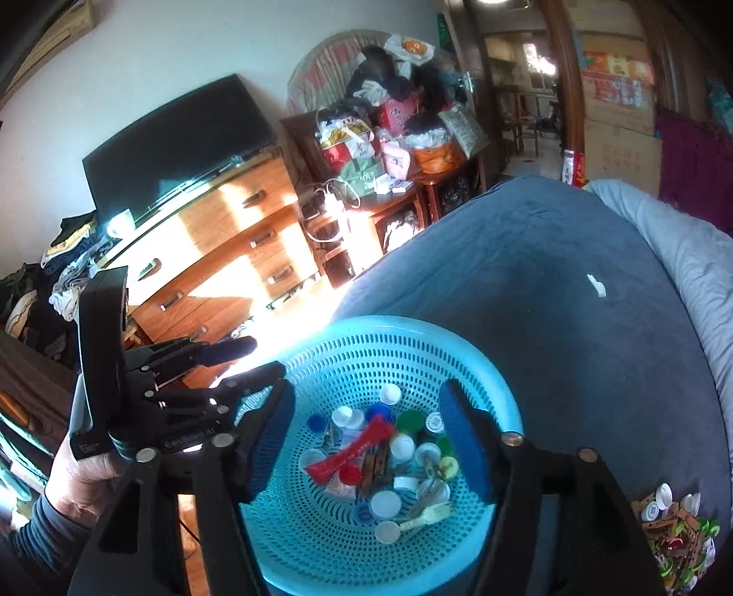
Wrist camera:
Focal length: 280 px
Identify whichever of pixel (366, 294) and pixel (296, 458) lies farther from the camera.
Answer: Pixel (366, 294), I'd say.
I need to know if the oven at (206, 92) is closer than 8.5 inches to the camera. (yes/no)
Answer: This image doesn't seem to have an oven in it.
Do you see a red packet anywhere? (yes/no)
Answer: Yes
